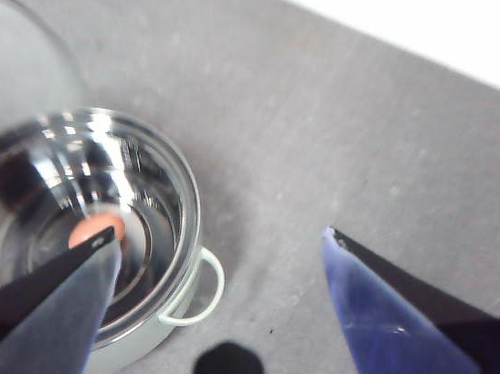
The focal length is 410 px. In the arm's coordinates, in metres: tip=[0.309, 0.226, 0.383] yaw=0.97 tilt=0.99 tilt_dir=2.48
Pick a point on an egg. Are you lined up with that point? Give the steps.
Egg: pixel (90, 226)
Going straight down, the gripper lands: below the image
Error right in the image ≈ -0.106 m
Error up in the image ≈ 0.128 m
Image right, in the arm's axes = (cos(yaw), sin(yaw)) = (cos(0.97), sin(0.97)) = (0.565, 0.825)
Image up, in the arm's axes = (-sin(yaw), cos(yaw)) = (-0.825, 0.565)
Move = error right × image right + error up × image up = -0.106 × (0.565, 0.825) + 0.128 × (-0.825, 0.565) = (-0.165, -0.015) m
Target = tip + move = (0.309, 0.226) + (-0.165, -0.015) = (0.144, 0.211) m
Length of the move = √((-0.165)² + (-0.015)²) = 0.166 m
Lined up (within 0.02 m)? 0.166 ≥ 0.02, so no
